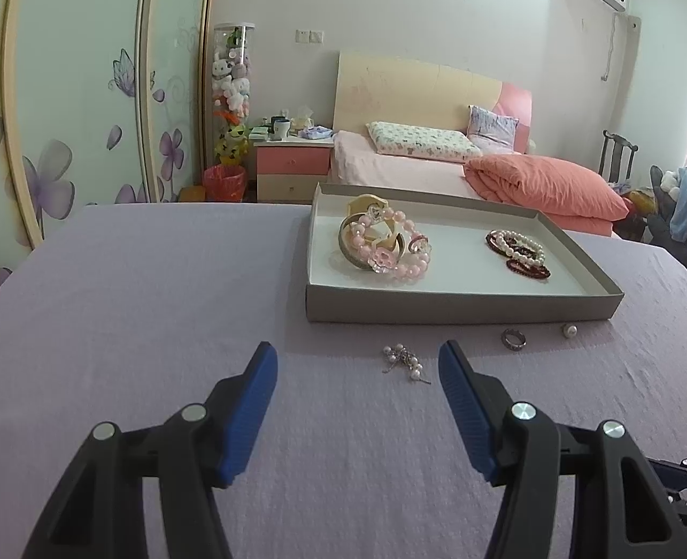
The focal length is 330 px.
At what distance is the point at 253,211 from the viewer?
0.39 metres

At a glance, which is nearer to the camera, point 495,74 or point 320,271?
point 320,271

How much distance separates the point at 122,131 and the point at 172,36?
0.65 meters

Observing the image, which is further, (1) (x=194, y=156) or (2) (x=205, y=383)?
(1) (x=194, y=156)

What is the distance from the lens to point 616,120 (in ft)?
6.63

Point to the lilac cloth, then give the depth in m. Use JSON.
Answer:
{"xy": [146, 293], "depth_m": 0.255}

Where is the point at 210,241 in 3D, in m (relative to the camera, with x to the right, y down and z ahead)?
(-0.142, -0.039, 0.329)

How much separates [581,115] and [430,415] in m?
3.18

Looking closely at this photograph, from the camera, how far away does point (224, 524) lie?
0.12 meters

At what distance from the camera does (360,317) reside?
0.25 metres

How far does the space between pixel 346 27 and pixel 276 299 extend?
2.14 metres

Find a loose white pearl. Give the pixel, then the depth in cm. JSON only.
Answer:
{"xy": [568, 330], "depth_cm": 24.9}

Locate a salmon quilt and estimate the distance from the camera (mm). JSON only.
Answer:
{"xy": [547, 185], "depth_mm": 1090}

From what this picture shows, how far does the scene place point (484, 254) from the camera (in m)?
0.36

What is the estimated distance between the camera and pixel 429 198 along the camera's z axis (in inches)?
16.18

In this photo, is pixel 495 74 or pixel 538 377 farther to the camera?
pixel 495 74

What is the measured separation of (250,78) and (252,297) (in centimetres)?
208.2

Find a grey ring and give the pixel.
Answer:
(513, 339)

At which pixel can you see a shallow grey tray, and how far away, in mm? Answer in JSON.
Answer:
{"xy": [457, 304], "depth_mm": 242}

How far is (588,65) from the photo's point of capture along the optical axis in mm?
1789

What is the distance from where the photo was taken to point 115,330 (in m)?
0.21

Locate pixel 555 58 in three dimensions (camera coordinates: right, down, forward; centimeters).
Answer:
(169.6, -177.2, 178.0)
